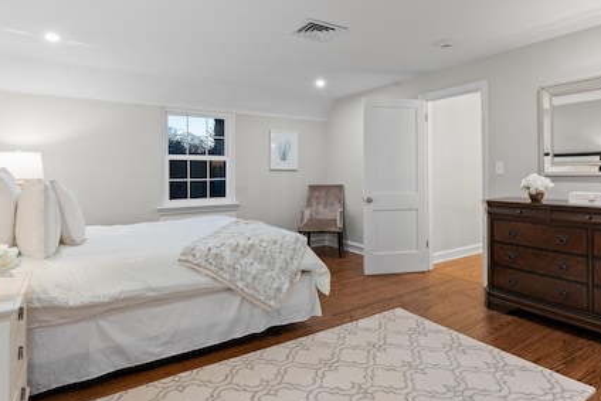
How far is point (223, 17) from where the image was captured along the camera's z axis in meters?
2.95

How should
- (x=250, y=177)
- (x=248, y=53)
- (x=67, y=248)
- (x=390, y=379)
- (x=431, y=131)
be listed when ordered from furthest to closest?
1. (x=250, y=177)
2. (x=431, y=131)
3. (x=248, y=53)
4. (x=67, y=248)
5. (x=390, y=379)

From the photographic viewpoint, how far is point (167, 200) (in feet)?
17.4

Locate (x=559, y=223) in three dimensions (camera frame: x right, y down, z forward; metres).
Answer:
(1.94, 0.17, 2.68)

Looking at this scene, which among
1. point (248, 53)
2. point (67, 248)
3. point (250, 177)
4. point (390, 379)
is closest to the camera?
point (390, 379)

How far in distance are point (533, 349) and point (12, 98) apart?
5.37m

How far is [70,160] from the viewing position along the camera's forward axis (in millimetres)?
4693

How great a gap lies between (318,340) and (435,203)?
2.78 meters

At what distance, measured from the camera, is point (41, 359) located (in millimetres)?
2363

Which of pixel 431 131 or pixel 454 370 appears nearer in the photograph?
pixel 454 370

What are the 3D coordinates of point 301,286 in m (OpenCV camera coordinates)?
(0.03, 0.65, 3.09)

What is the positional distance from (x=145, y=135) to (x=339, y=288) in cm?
308

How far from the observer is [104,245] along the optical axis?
113 inches

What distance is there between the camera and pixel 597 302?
8.22 feet

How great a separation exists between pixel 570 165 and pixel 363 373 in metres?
2.38

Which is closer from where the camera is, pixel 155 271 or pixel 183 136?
pixel 155 271

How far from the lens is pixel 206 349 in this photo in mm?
2877

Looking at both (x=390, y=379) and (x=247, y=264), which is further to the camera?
(x=247, y=264)

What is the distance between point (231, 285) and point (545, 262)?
7.69ft

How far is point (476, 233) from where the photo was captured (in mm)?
5373

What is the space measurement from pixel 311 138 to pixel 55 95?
10.8ft

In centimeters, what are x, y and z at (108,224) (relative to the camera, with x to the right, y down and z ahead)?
(-220, 25, 492)

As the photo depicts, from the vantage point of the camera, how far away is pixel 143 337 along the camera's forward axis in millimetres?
2611
